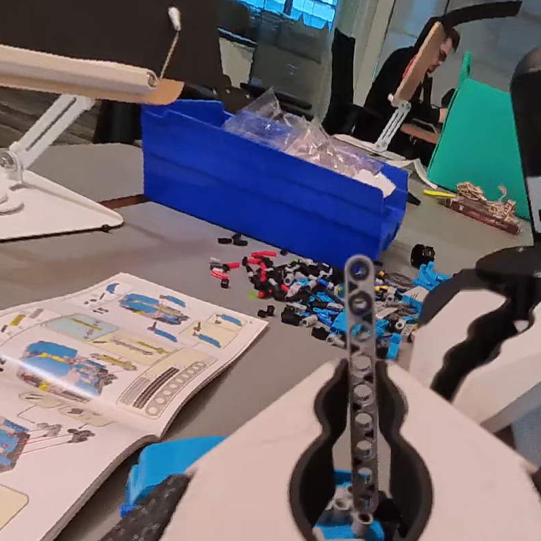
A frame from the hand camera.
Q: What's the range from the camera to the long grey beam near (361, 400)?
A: 0.14 m from the camera.
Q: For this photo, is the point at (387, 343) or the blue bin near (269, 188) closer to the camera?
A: The point at (387, 343) is closer.
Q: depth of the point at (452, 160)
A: Around 1.54 m.
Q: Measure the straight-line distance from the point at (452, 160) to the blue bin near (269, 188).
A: Around 1.03 m, point to point.
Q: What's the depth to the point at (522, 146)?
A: Roughly 0.25 m.
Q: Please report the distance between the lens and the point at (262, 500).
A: I'd estimate 0.08 m.
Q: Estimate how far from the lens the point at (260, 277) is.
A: The camera is 0.57 m from the point at (260, 277).
